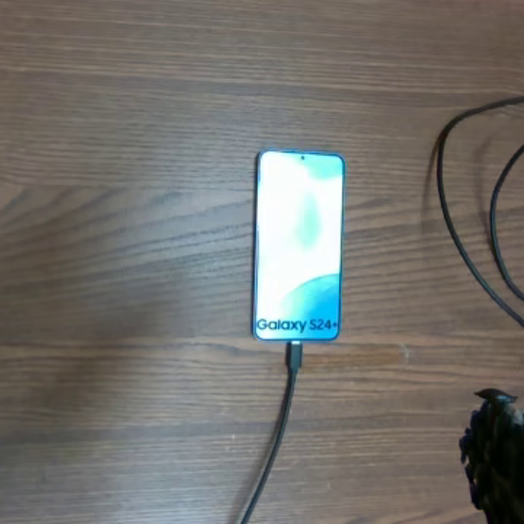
The maximum extent of the phone is roughly 15.6cm.
The breadth of the phone is about 7.3cm.
